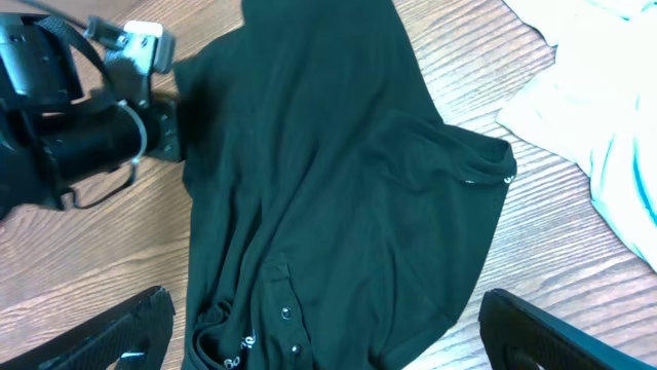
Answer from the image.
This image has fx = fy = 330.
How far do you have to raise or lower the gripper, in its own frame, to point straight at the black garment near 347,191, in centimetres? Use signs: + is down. 7.7
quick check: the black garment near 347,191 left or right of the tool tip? right
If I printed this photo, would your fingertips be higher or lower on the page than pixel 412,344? Higher.
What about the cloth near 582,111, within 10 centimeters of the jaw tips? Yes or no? No.
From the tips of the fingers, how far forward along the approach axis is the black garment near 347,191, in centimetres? 23.4
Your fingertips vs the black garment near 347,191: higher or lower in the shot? Lower.
